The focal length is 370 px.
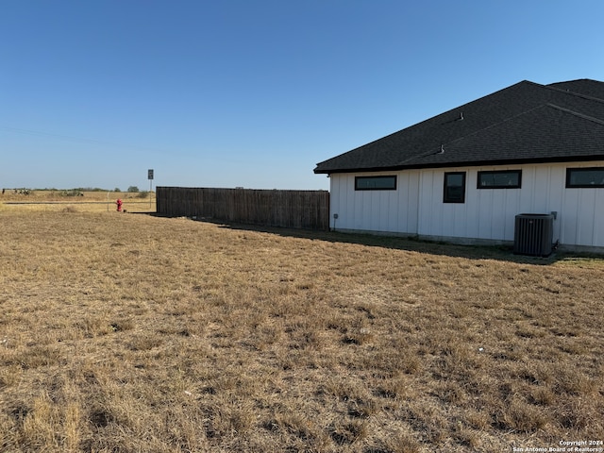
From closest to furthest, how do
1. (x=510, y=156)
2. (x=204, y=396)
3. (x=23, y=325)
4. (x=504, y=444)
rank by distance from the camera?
(x=504, y=444) → (x=204, y=396) → (x=23, y=325) → (x=510, y=156)

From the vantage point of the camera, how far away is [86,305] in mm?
5238

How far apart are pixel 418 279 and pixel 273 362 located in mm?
4180

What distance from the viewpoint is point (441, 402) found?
9.35ft

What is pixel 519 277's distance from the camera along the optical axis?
22.9 feet

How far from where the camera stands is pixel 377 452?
229 centimetres

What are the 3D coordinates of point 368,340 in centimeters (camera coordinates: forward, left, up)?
(406, -72, -124)

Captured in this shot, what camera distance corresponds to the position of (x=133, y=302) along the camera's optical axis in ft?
17.7

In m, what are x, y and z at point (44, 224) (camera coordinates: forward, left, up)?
(15.62, 10.78, 0.10)

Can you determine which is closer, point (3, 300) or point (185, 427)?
point (185, 427)

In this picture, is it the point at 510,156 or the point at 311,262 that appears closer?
the point at 311,262

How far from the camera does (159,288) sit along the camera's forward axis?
6.16m

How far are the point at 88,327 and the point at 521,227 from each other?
9781 mm

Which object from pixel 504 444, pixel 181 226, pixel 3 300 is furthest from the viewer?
pixel 181 226

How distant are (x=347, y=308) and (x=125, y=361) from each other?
2888mm

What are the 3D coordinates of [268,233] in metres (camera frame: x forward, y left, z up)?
(14.23, 1.28, -0.27)

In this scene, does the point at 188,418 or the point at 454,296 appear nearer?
the point at 188,418

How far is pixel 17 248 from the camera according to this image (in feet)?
32.1

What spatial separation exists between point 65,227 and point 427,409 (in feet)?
50.7

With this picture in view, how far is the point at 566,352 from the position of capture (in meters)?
3.73

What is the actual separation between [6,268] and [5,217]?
1385 cm

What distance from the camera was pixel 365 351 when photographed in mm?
3787

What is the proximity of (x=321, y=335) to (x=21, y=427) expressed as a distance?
8.88ft
